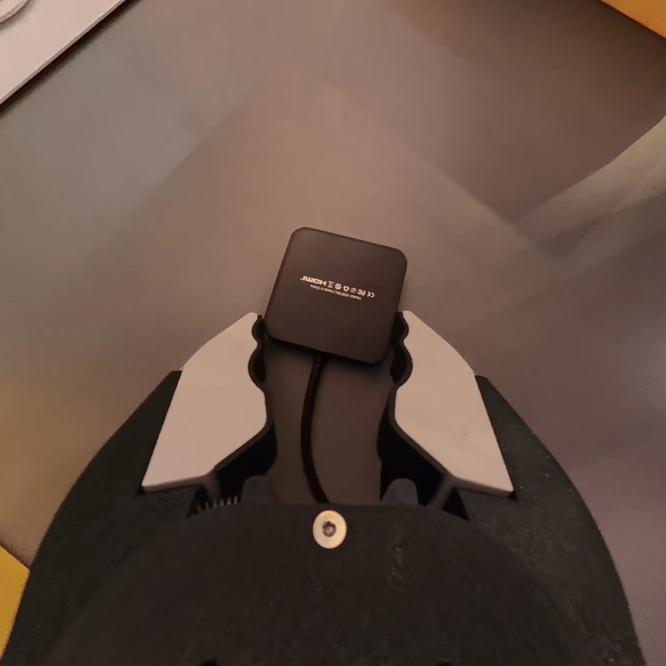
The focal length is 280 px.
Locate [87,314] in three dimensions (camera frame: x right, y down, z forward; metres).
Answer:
(-0.127, -0.010, 0.145)

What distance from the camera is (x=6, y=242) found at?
0.15 meters

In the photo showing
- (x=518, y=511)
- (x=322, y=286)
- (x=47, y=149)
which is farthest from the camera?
(x=47, y=149)

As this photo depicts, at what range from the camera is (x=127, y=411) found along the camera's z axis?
0.14 metres

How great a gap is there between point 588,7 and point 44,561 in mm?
380

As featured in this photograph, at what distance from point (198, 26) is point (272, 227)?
16.1cm

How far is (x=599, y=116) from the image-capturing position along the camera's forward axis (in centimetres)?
17.6

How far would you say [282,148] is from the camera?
16.9 cm

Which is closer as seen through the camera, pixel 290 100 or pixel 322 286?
pixel 322 286

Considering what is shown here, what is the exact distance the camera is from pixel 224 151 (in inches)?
6.59

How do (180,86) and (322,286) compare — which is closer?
(322,286)

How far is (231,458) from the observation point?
0.211 ft

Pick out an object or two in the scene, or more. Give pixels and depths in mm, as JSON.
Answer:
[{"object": "grey table", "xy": [144, 180], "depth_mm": 162}, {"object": "black switch", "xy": [335, 293], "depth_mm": 135}]

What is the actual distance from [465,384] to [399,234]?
3.96 inches

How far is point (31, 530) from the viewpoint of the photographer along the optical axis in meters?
0.12

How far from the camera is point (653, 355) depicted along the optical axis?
0.14 meters

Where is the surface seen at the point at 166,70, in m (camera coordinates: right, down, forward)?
(-0.107, -0.169, 0.180)

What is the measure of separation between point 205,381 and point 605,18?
34.2 centimetres
